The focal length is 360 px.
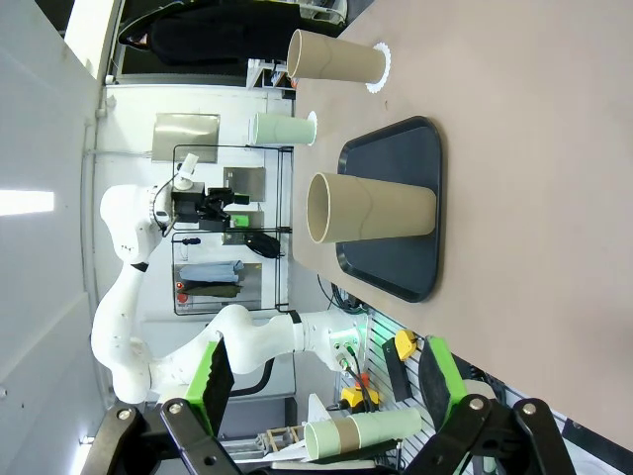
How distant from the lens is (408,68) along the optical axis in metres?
0.497

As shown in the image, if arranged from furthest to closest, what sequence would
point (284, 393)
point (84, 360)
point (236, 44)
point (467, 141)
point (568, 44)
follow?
1. point (284, 393)
2. point (84, 360)
3. point (236, 44)
4. point (467, 141)
5. point (568, 44)

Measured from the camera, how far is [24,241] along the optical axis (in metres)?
2.158

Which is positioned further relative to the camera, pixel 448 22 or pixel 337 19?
pixel 337 19

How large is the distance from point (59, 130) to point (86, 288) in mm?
1809

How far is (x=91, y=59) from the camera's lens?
3025 mm

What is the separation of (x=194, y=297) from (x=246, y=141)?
6.258ft

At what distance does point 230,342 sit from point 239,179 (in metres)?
3.434

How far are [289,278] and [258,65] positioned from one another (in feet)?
8.123

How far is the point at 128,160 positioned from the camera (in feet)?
12.056

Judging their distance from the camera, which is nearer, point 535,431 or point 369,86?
point 535,431

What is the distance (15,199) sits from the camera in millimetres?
1986

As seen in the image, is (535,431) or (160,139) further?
(160,139)

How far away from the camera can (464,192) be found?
40.5 cm

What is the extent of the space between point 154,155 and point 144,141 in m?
0.222

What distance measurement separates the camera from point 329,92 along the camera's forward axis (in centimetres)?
81.5

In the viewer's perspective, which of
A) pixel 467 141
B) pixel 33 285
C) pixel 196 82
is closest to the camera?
pixel 467 141

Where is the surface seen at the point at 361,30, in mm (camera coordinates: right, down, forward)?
(87, -444, 641)

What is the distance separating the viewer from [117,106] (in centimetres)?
356.3

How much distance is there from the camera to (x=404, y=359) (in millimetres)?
766

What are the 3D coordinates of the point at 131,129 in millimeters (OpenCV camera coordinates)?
(-2185, -1380, 3647)

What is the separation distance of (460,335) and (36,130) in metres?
3.230

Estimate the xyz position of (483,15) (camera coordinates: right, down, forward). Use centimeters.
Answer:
(19.6, -27.7, 33.4)
